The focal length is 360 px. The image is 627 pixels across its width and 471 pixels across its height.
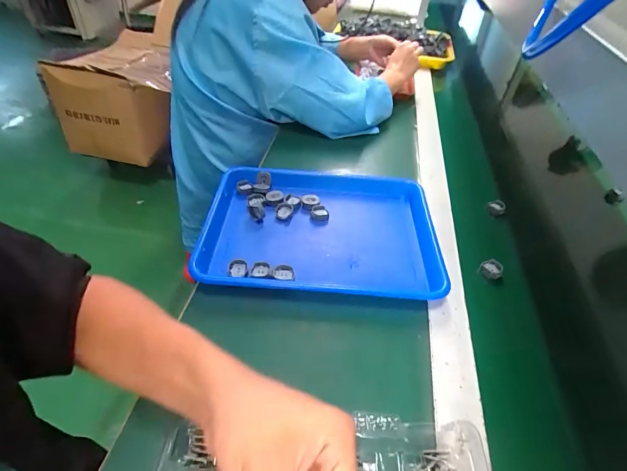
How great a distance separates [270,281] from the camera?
0.442 m

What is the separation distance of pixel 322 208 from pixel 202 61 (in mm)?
453

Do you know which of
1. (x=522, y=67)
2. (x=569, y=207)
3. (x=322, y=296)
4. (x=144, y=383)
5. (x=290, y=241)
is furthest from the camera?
(x=522, y=67)

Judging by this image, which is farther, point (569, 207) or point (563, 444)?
point (569, 207)

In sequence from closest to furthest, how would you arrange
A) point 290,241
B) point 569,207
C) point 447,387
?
point 447,387, point 290,241, point 569,207

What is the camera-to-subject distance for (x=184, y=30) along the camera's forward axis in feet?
2.415

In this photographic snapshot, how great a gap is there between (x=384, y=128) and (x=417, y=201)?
0.255m

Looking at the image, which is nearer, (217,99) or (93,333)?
(93,333)

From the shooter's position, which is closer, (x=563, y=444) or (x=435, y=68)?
(x=563, y=444)

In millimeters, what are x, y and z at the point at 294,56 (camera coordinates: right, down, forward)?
(-36, -348, 697)

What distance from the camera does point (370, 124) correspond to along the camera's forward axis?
0.750 meters

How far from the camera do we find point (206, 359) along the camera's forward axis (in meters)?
0.247

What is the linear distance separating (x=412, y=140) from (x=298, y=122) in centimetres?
24.7

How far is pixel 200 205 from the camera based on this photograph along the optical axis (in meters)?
1.123

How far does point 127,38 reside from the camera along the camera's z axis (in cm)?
201.0

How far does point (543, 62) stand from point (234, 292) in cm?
118.1

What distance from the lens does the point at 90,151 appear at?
174.2 centimetres

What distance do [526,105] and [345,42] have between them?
1.132 meters

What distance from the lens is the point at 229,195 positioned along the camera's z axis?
585mm

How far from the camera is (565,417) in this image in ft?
1.550

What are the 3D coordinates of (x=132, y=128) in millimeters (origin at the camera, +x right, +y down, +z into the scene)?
(-813, -478, 1610)

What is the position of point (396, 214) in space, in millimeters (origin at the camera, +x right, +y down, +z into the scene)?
(140, -36, 602)

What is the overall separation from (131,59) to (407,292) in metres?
2.047
